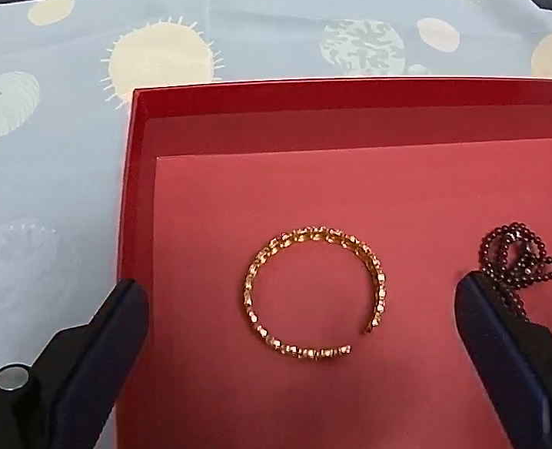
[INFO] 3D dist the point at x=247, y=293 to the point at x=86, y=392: 11.0 centimeters
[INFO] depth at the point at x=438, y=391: 18.2 centimeters
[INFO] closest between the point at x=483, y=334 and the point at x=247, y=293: the point at x=483, y=334
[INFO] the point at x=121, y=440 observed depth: 12.6 centimeters
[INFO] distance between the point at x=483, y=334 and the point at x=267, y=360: 10.4 centimeters
